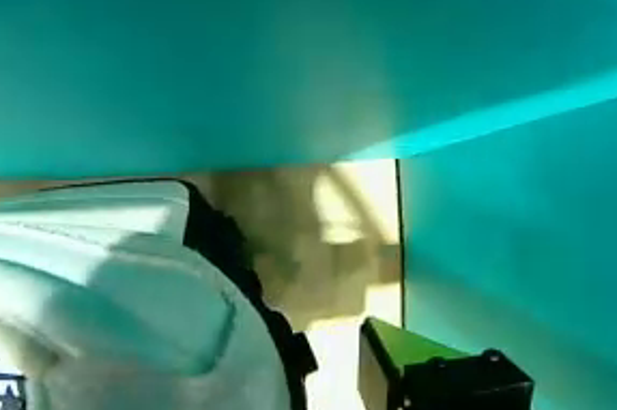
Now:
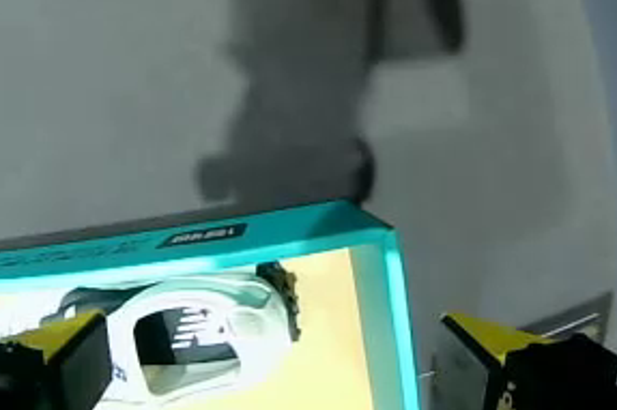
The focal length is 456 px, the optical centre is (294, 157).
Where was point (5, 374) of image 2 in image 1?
on the gripper
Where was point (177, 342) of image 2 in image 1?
out of view
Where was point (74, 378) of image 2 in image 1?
on the gripper
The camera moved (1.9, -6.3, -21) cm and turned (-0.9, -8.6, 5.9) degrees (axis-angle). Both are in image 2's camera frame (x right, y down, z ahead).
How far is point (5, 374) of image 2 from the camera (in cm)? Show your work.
In image 1: it moves with the camera, so can't triangulate
Depth by eye ~ 5.9 cm
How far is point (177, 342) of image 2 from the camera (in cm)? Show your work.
In image 1: out of view, so can't triangulate
Depth by eye ~ 31.0 cm
